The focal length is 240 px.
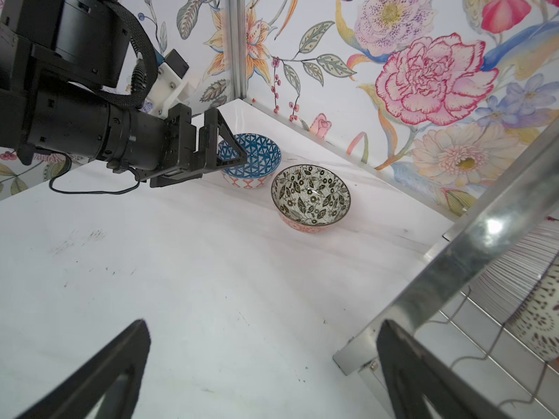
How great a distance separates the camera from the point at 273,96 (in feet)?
2.011

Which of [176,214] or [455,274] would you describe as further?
[176,214]

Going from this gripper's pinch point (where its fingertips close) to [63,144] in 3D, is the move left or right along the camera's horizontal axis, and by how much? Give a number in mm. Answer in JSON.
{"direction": "left", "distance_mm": 162}

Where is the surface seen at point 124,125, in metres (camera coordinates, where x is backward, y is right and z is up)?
(-0.200, -0.142, 0.072)

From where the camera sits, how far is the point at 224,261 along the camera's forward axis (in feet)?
1.098

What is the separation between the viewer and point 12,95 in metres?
0.130

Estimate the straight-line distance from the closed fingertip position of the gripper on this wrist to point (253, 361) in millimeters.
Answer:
204

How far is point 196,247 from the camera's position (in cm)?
34.2

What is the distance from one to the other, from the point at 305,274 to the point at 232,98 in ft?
1.821

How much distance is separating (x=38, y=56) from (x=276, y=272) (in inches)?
11.90

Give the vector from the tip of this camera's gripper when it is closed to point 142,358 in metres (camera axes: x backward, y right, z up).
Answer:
(0.007, -0.044, -0.008)

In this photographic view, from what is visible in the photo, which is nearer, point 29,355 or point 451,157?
point 29,355

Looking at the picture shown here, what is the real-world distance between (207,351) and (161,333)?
59mm

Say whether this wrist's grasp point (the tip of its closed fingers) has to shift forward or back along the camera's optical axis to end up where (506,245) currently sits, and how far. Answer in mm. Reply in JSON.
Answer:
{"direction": "forward", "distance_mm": 38}

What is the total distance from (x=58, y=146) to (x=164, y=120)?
3.94 inches

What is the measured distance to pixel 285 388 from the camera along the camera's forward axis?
0.255 m

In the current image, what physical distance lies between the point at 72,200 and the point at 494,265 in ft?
1.910

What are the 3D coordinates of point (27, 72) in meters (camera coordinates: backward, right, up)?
(-0.136, -0.165, 0.084)

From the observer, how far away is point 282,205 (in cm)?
38.2

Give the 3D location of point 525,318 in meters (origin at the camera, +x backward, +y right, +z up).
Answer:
(-0.245, 0.230, -0.096)

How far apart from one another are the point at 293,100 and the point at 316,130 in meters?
0.093

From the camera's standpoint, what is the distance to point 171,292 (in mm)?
300

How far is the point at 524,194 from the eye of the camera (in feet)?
0.415

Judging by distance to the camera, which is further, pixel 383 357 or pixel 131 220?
pixel 131 220

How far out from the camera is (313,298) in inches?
12.41

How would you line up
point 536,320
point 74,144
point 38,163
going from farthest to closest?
point 38,163 → point 536,320 → point 74,144

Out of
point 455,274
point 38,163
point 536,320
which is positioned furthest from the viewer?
point 38,163
